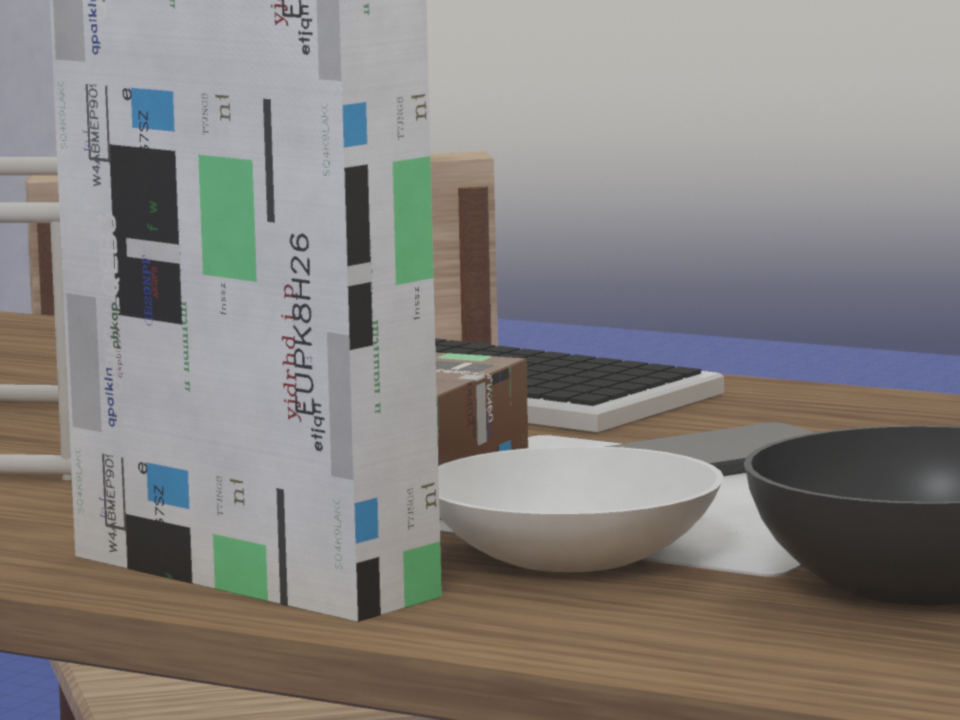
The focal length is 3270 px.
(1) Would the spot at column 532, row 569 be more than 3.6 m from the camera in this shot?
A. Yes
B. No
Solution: B
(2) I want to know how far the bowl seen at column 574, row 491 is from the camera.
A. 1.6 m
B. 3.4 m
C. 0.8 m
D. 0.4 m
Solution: A
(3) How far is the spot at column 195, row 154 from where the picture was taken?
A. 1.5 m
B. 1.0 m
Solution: A
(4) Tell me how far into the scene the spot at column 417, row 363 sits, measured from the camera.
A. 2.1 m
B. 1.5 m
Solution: B
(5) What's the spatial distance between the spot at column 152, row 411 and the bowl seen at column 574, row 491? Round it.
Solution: 0.2 m
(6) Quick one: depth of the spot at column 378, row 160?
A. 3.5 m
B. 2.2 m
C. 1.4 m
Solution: C
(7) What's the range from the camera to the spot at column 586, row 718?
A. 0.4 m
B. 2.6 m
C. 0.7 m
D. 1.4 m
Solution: D
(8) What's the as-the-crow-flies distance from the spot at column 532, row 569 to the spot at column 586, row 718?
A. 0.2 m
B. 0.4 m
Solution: A
